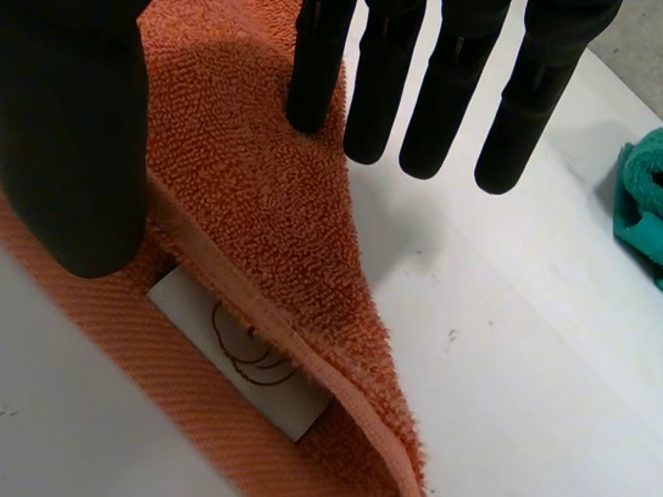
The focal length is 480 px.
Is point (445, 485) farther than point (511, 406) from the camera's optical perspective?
No

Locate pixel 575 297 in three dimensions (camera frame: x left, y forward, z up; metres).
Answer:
(-0.119, 0.237, -0.024)

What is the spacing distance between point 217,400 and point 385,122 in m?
0.091

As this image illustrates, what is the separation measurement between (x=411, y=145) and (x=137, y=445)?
4.21 inches

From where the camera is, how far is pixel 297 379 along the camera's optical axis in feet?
0.409

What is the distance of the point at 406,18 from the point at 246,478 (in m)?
0.122

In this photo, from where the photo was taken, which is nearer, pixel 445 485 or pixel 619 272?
pixel 445 485

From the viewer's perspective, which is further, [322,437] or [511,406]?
[511,406]

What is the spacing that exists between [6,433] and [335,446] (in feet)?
0.238

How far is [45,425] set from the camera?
0.307ft

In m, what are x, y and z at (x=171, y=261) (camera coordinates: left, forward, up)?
(0.040, 0.120, -0.003)

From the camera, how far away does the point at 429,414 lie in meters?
0.149

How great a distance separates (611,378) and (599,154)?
0.223m

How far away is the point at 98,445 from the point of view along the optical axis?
9.7cm

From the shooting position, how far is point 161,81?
0.470ft

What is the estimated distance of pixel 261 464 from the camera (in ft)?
0.366

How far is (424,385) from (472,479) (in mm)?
30

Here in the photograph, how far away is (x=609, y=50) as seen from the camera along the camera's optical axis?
23.85 inches

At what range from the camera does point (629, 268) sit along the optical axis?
11.35 inches

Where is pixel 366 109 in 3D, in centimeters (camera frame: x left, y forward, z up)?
(-1.0, 14.1, 4.1)

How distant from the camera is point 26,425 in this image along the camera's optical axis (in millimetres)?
92

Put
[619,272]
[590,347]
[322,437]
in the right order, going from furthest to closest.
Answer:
[619,272] → [590,347] → [322,437]

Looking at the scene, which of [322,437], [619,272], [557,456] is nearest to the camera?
[322,437]
